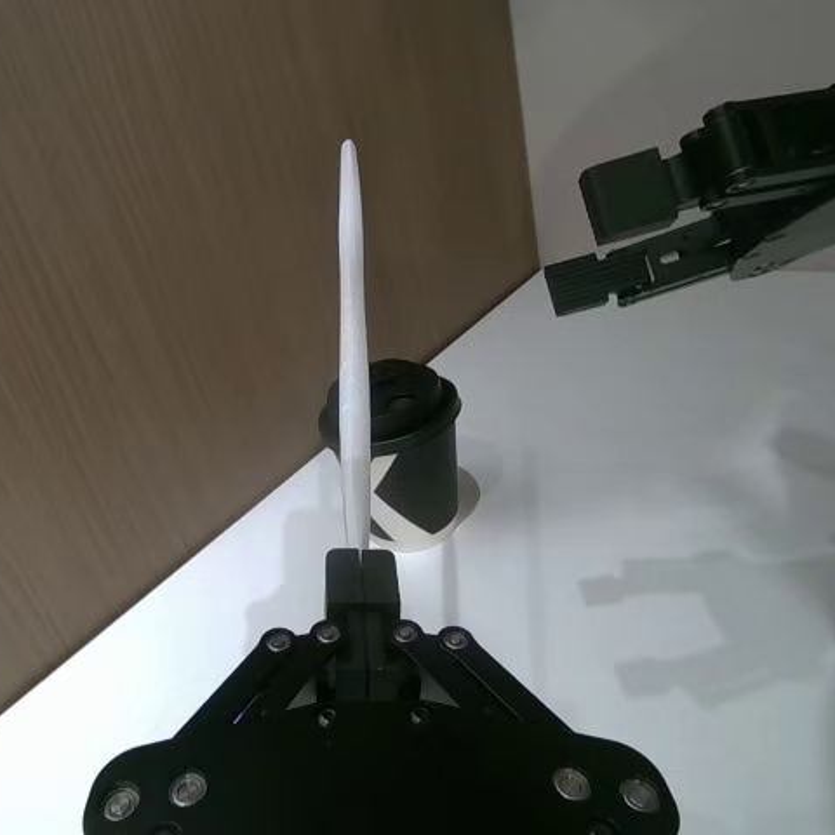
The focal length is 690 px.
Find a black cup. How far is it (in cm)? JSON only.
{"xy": [414, 404], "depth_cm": 40.6}
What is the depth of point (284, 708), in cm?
14.0
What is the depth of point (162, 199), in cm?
44.6
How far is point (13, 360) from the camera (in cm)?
39.2
